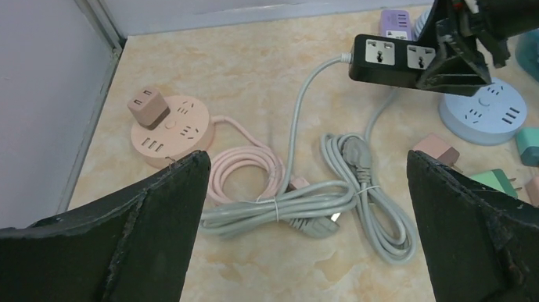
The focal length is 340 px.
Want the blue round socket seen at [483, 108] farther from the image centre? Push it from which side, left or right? left
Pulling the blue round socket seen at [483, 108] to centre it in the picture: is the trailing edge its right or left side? right
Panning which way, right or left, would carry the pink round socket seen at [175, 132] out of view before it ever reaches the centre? right
